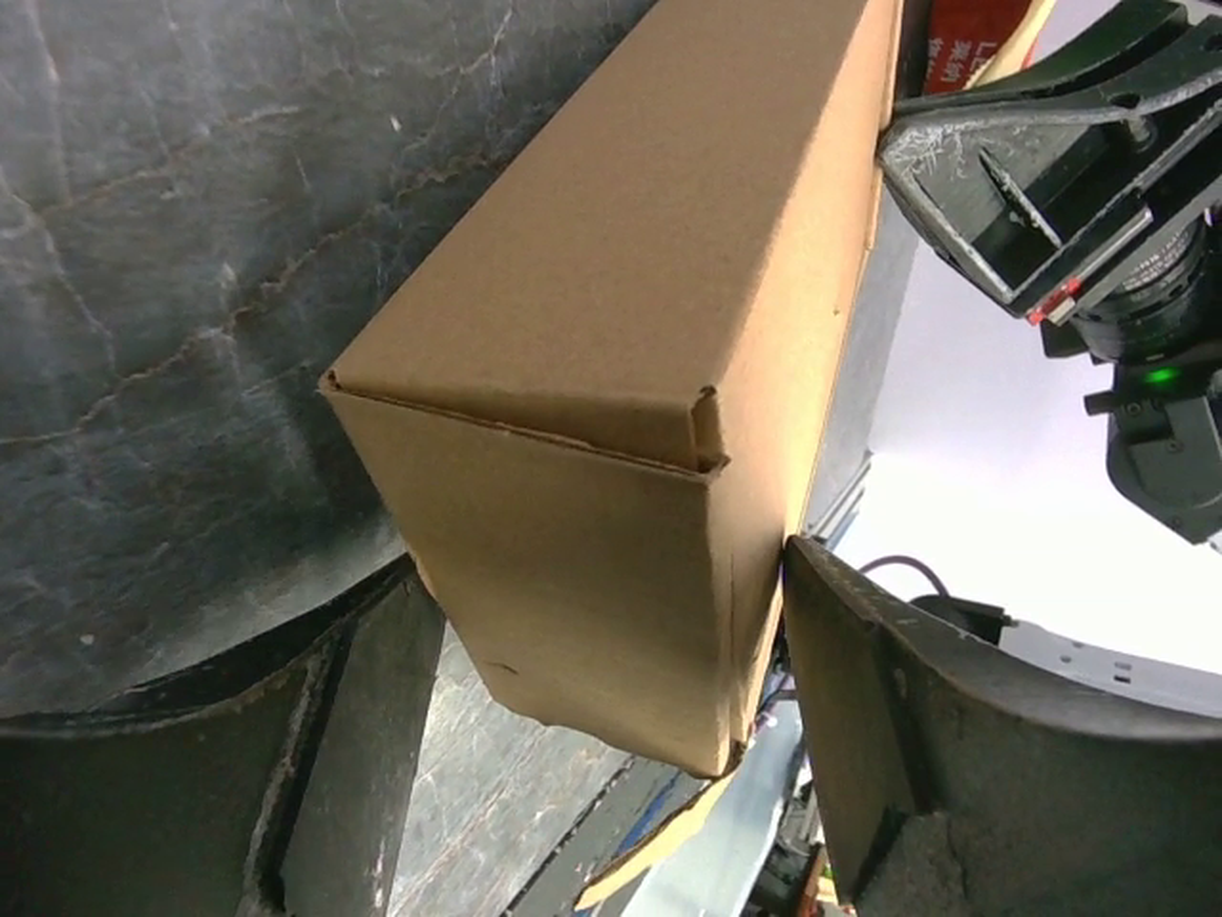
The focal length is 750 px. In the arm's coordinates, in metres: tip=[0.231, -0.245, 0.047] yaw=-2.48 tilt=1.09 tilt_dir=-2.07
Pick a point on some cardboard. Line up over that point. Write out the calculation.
Cardboard: at (583, 405)
Going straight down, the gripper lands at: (446, 502)
Error right in the picture ≈ -0.043 m (measured in the arm's xy plane; from this camera angle, the point appears right of the landing spot)
Error up in the picture ≈ 0.056 m
Picture right, in the arm's axes = (cos(yaw), sin(yaw)) = (cos(-2.48), sin(-2.48)) = (-0.789, -0.614)
Picture up, in the arm's axes = (-sin(yaw), cos(yaw)) = (0.614, -0.789)
Move = error right × picture right + error up × picture up = -0.043 × (-0.789, -0.614) + 0.056 × (0.614, -0.789) = (0.068, -0.018) m
New position = tip + move = (0.231, -0.245) + (0.068, -0.018) = (0.299, -0.263) m
Length of the move = √(0.068² + (-0.018)²) = 0.070 m
Already lined up (within 0.02 m)? 0.070 ≥ 0.02, so no
